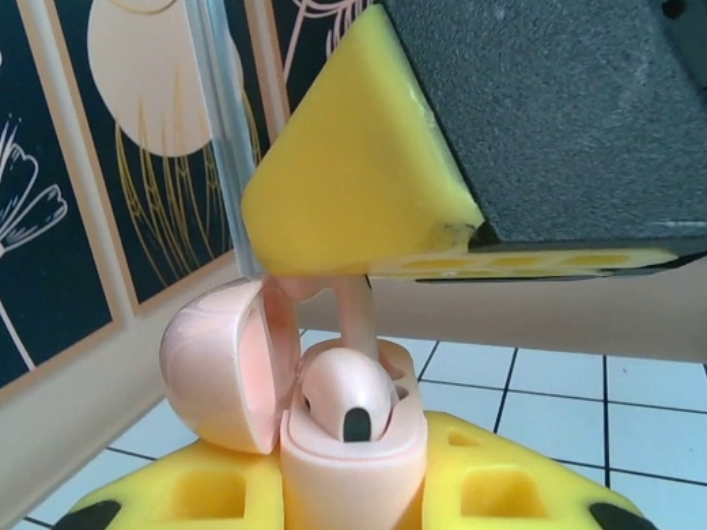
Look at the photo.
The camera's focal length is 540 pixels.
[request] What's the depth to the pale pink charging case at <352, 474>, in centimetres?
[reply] ~6.4 cm
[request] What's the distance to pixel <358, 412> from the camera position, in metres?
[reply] ~0.068 m
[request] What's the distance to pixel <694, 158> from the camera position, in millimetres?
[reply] ~62 mm
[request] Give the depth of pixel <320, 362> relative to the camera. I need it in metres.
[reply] ~0.073 m
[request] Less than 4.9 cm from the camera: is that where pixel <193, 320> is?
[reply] No
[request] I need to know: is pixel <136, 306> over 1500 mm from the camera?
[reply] No
